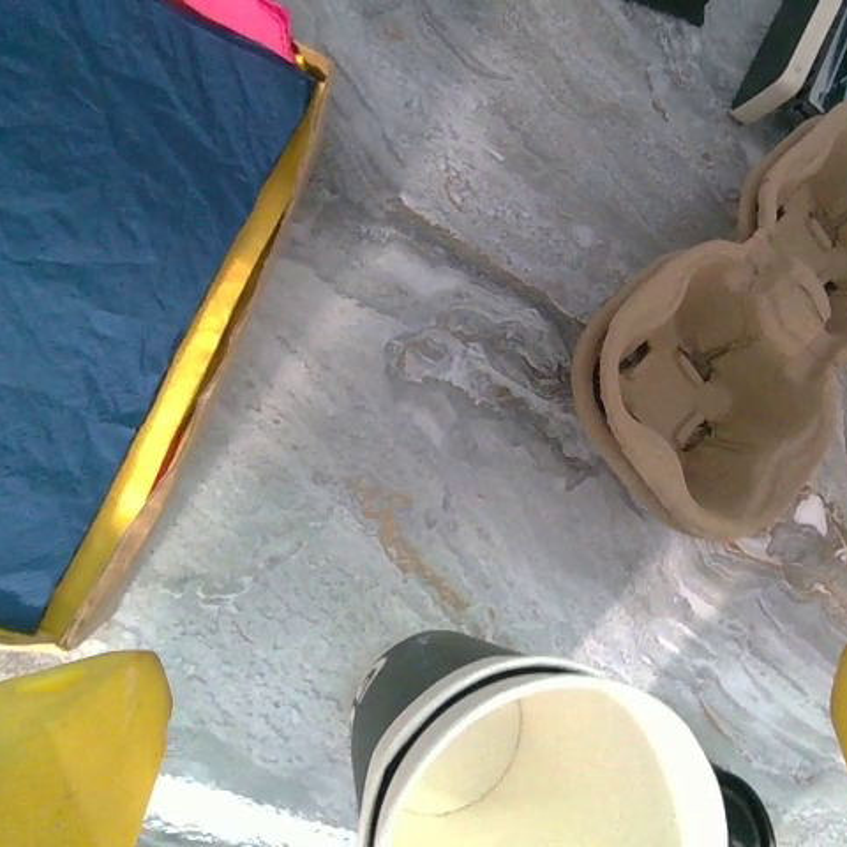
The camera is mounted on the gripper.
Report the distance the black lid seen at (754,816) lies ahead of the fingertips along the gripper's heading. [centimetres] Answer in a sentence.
Moving straight along its axis, the tool tip reaches the level of the black lid seen at (754,816) after 12.0 centimetres.

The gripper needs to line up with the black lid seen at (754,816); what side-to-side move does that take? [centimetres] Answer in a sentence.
The lateral move that lines the hand up with the black lid seen at (754,816) is 10.9 centimetres right.

